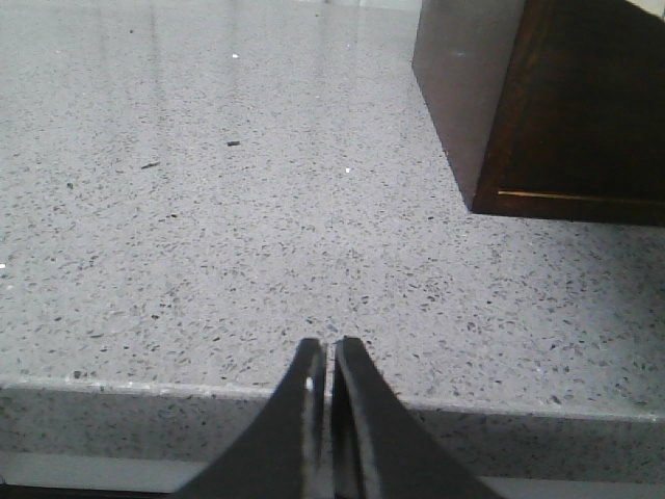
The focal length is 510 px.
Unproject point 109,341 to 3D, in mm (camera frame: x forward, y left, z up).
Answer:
(183, 79, -40)

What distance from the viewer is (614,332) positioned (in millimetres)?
203

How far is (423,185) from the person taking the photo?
0.289m

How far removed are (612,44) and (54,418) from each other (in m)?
0.255

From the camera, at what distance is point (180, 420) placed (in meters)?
0.172

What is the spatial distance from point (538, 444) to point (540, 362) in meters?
0.028

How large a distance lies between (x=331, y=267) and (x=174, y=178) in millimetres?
110

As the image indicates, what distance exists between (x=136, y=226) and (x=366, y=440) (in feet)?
0.645

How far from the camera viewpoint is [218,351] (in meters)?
0.181

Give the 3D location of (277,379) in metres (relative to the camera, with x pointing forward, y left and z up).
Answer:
(0.173, 0.019, -0.051)

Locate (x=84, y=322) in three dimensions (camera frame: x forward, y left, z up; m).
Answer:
(0.189, 0.091, -0.034)

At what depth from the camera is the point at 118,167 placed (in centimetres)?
28.3

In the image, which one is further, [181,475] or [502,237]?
[502,237]

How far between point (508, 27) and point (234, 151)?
16.5 centimetres

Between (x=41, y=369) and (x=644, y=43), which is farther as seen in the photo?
(x=644, y=43)

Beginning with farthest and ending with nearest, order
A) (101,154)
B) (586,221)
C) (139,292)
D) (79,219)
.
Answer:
1. (101,154)
2. (586,221)
3. (79,219)
4. (139,292)

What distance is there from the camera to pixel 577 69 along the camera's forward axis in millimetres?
222

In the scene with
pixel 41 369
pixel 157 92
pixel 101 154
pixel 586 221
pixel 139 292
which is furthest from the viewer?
pixel 157 92

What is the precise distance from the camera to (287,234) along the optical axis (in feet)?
0.794

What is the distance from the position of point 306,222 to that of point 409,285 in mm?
63

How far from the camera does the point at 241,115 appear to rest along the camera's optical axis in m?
0.354

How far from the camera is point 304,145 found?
0.324m

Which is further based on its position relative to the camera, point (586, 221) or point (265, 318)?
point (586, 221)
